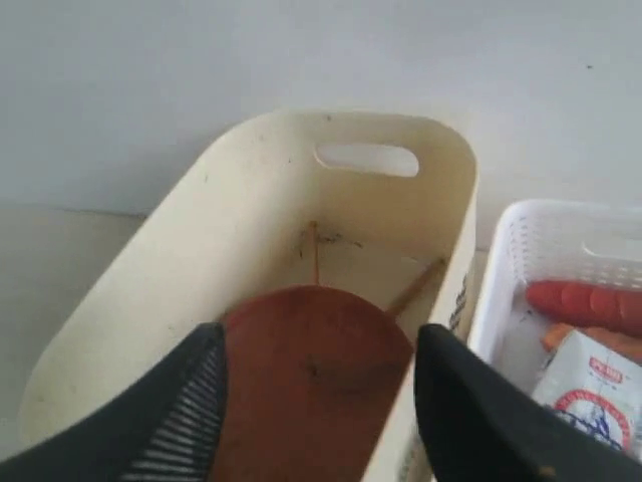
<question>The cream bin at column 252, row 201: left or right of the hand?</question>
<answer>It's left for the cream bin at column 252, row 201.</answer>
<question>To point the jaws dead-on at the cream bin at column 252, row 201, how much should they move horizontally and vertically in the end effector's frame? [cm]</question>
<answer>It's 4.5 cm to the left and 3.8 cm down in the gripper's frame.</answer>
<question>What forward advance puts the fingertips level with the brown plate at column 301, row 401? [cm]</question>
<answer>That'd be 14.6 cm.</answer>
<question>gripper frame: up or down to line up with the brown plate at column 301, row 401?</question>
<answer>Go down.</answer>
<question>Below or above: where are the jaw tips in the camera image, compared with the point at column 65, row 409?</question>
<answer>In the camera image, the jaw tips are above the point at column 65, row 409.</answer>
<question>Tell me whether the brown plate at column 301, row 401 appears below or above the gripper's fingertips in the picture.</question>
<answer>In the picture, the brown plate at column 301, row 401 is below the gripper's fingertips.</answer>
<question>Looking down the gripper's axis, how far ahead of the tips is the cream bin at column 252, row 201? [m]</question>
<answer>Something like 0.235 m.</answer>
